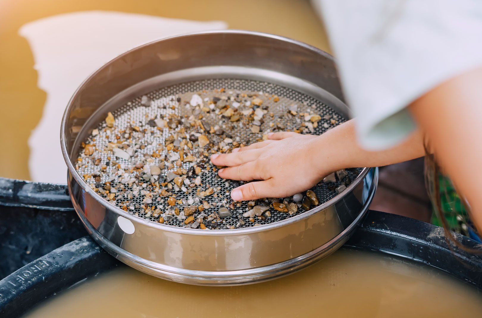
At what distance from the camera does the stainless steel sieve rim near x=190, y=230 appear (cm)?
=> The stainless steel sieve rim near x=190, y=230 sits about 66.1 centimetres away.
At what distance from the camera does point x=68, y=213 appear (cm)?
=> Point x=68, y=213 sits about 83.2 centimetres away.
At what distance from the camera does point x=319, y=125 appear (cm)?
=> Point x=319, y=125 sits about 89.6 centimetres away.
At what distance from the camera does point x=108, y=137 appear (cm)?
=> Point x=108, y=137 sits about 87.6 centimetres away.
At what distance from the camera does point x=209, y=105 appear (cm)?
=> Point x=209, y=105 sits about 92.8 centimetres away.
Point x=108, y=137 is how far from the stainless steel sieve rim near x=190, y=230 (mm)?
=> Roughly 280 millimetres in a straight line.
